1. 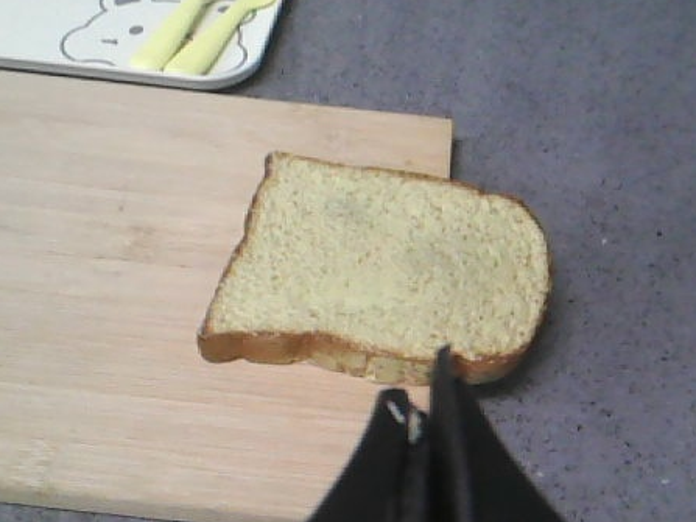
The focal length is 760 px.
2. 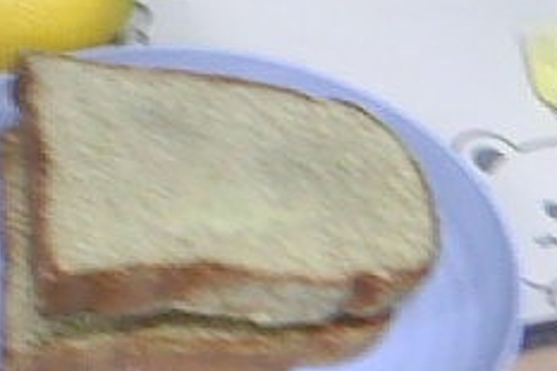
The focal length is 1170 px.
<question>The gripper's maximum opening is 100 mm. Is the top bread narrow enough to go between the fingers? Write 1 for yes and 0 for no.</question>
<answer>0</answer>
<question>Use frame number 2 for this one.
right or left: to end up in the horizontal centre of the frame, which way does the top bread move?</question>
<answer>Right</answer>
